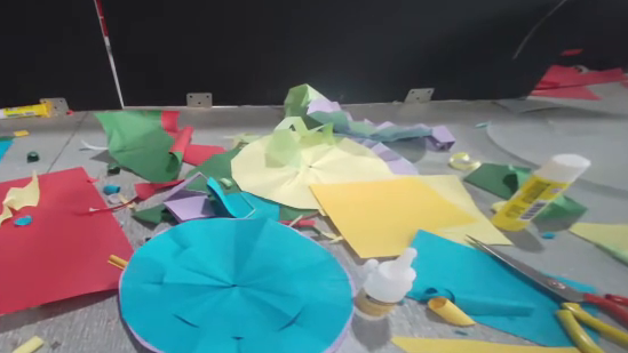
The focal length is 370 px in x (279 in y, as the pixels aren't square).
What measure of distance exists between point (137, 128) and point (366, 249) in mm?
407

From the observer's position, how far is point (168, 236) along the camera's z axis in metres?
0.331

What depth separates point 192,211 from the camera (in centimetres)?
39.1

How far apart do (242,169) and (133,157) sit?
164 mm

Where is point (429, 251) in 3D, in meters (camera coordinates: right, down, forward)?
(0.109, 0.100, 0.403)

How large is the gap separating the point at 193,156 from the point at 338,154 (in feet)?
0.669

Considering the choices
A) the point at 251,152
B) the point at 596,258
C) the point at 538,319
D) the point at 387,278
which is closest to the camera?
the point at 387,278

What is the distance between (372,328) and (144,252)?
0.210 meters

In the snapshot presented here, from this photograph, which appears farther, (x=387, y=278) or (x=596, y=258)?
(x=596, y=258)

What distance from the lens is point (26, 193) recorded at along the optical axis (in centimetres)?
38.0

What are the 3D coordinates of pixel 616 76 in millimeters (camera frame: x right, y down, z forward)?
(682, -300, 1208)

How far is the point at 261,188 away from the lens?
0.461 meters

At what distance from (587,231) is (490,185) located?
0.115m

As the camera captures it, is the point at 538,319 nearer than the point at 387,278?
No

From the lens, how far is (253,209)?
0.416m

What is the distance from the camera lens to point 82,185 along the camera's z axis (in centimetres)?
42.6

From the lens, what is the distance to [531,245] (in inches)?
17.92

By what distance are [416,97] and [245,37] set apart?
139.3 centimetres

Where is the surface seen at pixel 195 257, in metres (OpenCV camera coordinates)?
(-0.105, 0.097, 0.317)

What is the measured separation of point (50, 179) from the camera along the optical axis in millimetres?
434

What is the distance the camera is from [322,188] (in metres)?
0.476

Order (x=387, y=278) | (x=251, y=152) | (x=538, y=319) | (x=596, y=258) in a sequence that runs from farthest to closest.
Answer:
(x=251, y=152) → (x=596, y=258) → (x=538, y=319) → (x=387, y=278)
